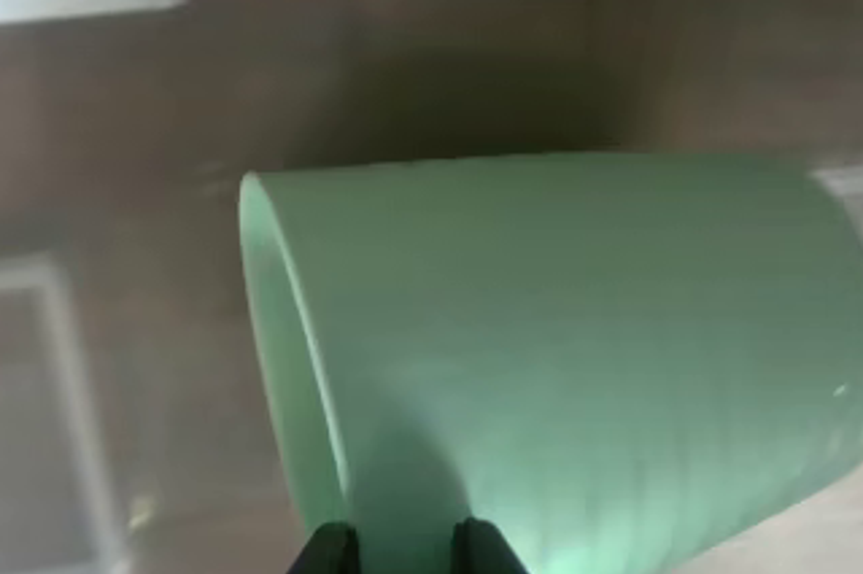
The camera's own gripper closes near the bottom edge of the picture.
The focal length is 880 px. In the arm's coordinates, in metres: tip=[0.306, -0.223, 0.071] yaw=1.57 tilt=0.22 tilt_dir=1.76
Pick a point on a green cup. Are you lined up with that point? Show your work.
Green cup: pixel (578, 348)
Where the gripper would land: (406, 568)
Error right in the picture ≈ 0.025 m
Error up in the picture ≈ 0.015 m
Picture right, in the arm's axes = (cos(yaw), sin(yaw)) = (cos(1.57), sin(1.57)) = (0.001, 1.000)
Picture up, in the arm's axes = (-sin(yaw), cos(yaw)) = (-1.000, 0.001)
Move = error right * picture right + error up * picture up = 0.025 * (0.001, 1.000) + 0.015 * (-1.000, 0.001) = (-0.015, 0.025) m
New position = tip + move = (0.306, -0.223) + (-0.015, 0.025) = (0.291, -0.198) m
Length of the move = sqrt((-0.015)^2 + 0.025^2) = 0.029 m
Lined up (within 0.02 m)? 0.029 >= 0.02, so no
